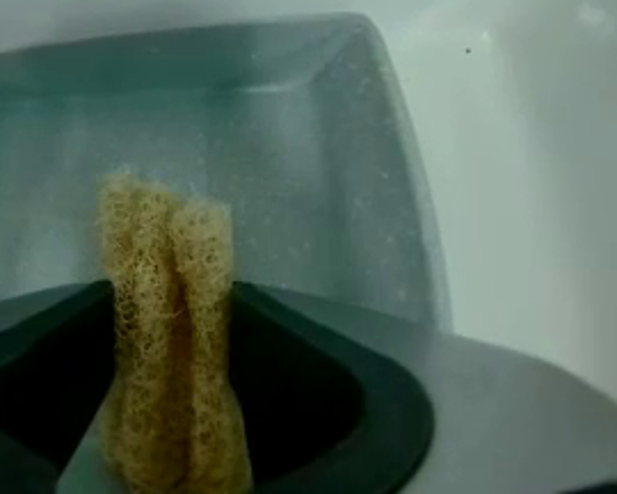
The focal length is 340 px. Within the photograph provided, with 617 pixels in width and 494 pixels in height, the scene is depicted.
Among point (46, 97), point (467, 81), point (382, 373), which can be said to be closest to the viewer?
point (382, 373)

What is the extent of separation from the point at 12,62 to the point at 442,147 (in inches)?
7.87

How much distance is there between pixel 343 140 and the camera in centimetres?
13.3

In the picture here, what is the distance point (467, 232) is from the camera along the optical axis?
15.3cm

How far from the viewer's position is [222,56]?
12.3 centimetres

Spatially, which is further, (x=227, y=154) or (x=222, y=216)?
(x=227, y=154)

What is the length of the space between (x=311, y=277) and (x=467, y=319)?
65 millimetres

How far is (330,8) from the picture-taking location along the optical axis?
13.6cm

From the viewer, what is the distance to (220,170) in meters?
0.138

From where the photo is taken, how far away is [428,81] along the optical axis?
0.524 feet

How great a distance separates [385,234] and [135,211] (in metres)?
0.080

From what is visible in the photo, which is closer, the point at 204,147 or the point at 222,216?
the point at 222,216

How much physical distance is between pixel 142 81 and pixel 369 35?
0.098 meters

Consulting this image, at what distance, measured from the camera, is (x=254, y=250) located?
137 millimetres

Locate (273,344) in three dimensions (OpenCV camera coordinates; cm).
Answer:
(-0.8, 2.4, 9.1)

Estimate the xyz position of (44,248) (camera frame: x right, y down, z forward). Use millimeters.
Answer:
(-106, 8, 119)

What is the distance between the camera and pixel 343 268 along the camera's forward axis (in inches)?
5.35

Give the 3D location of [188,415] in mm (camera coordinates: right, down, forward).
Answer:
(-34, 56, 112)

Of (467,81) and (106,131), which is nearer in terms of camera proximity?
(106,131)

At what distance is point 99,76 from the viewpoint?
119 mm

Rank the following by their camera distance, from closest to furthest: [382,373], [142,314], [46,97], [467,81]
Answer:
[382,373] → [142,314] → [46,97] → [467,81]

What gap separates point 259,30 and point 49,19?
111 millimetres

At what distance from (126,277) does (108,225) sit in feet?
0.057
